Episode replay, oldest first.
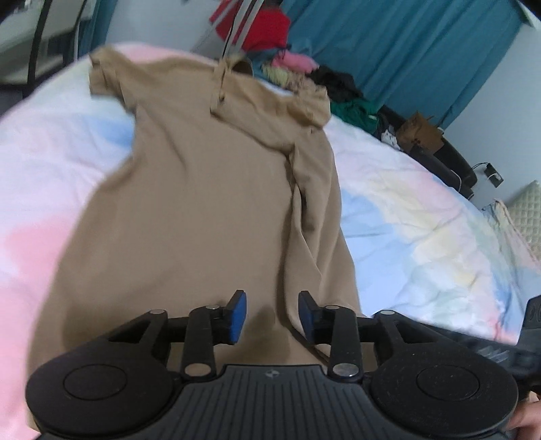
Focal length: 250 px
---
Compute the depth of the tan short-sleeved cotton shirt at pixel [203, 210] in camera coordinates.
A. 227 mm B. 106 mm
A.

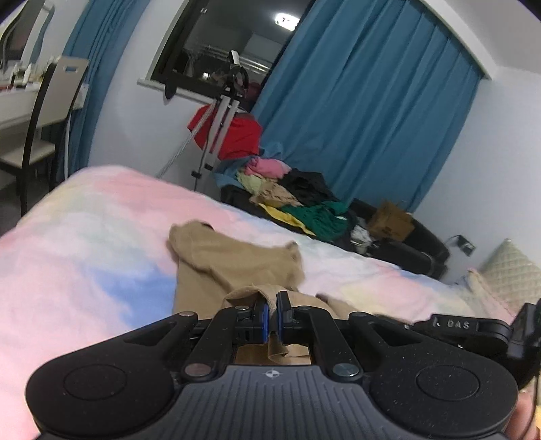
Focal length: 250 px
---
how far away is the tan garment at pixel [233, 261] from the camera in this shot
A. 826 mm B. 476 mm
B.

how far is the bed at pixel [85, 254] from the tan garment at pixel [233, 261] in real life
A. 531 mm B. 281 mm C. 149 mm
B.

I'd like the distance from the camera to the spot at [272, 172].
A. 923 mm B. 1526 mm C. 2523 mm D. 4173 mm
B.

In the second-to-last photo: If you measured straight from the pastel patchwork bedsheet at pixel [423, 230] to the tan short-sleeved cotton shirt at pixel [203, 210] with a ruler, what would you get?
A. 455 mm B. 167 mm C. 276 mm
A.

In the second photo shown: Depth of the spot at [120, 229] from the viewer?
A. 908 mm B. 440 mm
B.

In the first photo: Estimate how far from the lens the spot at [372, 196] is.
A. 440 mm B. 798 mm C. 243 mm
A.

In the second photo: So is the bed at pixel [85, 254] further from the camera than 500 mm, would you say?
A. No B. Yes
A.

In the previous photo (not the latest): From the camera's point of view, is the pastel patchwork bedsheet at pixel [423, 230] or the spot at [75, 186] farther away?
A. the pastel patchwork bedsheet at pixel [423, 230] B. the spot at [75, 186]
A.

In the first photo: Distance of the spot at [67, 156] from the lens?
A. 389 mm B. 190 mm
B.

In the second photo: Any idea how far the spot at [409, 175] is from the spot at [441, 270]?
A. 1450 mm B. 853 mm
B.

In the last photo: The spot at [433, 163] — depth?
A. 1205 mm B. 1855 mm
B.

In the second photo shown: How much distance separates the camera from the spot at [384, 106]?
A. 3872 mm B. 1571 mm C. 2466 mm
B.

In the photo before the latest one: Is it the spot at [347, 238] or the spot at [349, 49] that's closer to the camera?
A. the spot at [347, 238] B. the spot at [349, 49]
A.

